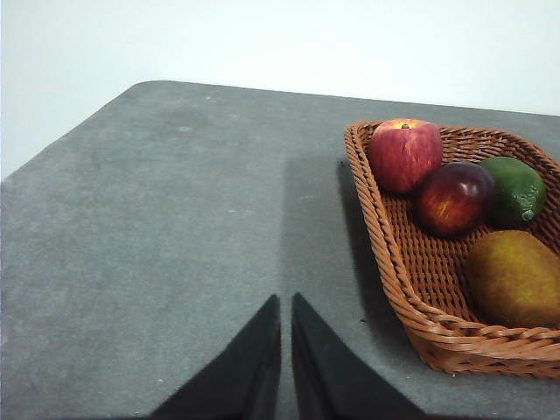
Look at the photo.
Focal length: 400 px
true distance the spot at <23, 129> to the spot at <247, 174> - 56.9 cm
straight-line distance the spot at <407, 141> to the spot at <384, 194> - 6.1 cm
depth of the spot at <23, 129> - 75.8 cm
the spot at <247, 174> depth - 43.8 cm
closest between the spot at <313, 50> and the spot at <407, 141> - The spot at <407, 141>
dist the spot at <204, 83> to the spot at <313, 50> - 20.0 cm
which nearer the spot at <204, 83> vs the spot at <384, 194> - The spot at <384, 194>
